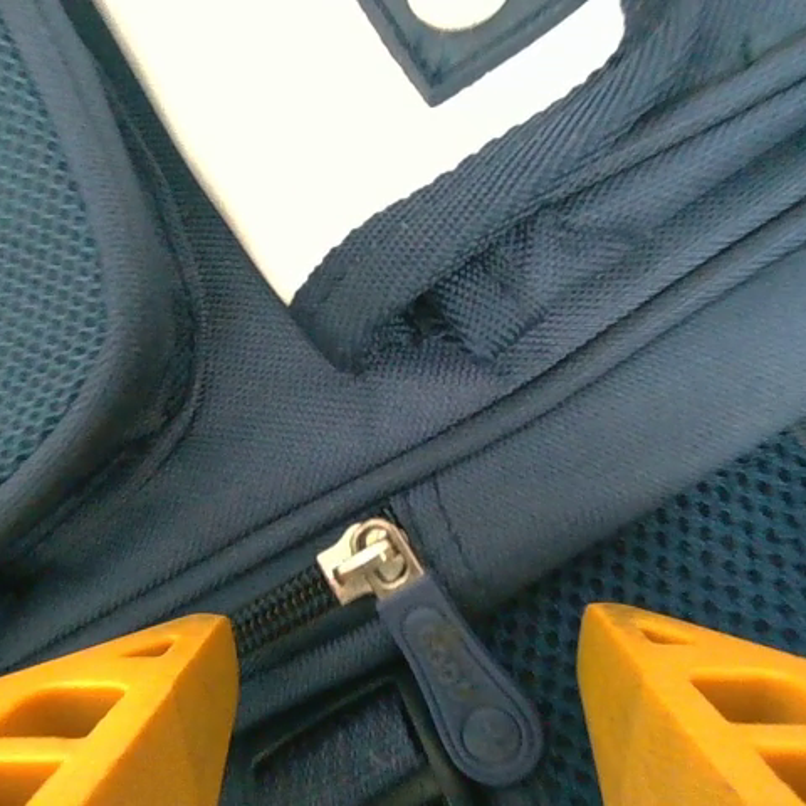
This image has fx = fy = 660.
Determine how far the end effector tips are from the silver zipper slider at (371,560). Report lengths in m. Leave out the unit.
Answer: 0.012
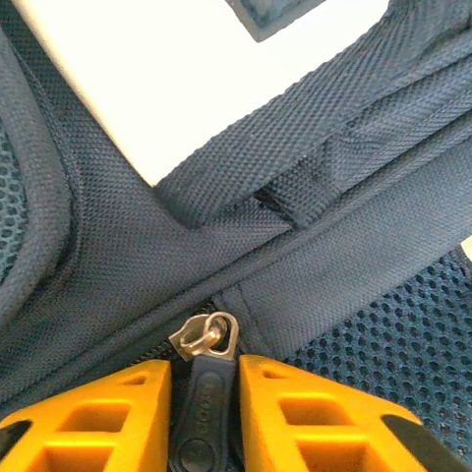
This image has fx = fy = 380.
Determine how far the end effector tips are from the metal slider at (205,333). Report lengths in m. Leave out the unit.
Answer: 0.015
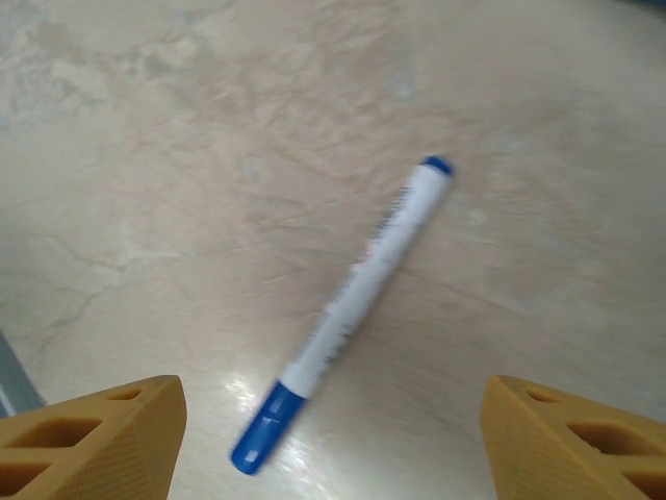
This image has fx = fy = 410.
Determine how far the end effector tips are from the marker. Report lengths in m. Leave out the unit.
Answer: 0.061
